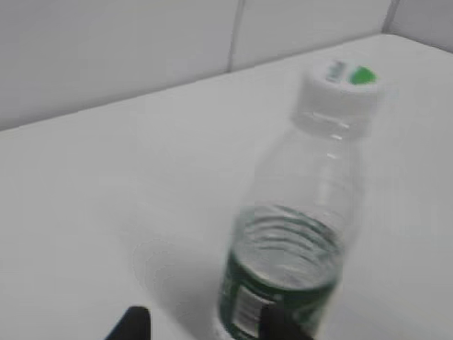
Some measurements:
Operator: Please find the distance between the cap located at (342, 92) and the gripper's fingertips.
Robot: 4 in
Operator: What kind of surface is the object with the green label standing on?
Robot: On a plain white surface.
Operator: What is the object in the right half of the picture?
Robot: It is a clear plastic bottle with a cap on top.
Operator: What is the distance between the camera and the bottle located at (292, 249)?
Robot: 8 in
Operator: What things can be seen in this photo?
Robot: A clear plastic bottle with a white cap and green label, a white surface, a pale wall behind it, and dark gripper tips at the bottom edge.
